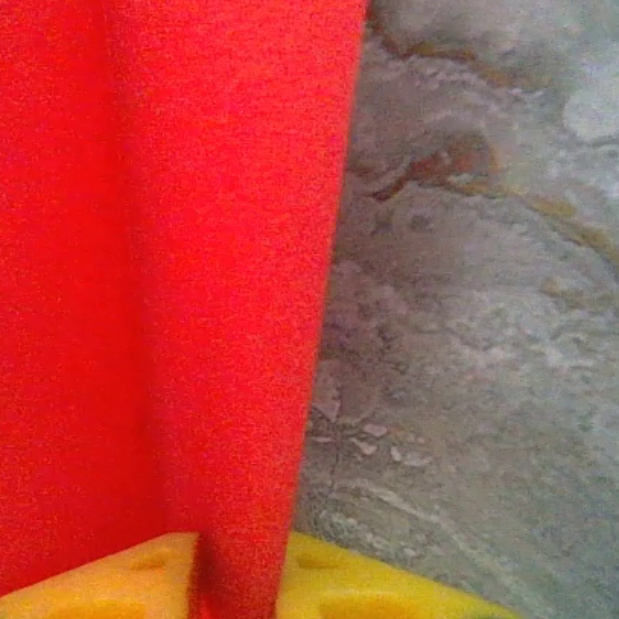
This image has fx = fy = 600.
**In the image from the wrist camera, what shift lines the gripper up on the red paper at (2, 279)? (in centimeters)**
3.9 left; 3.7 up

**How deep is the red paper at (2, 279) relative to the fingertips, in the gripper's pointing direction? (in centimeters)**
2.8

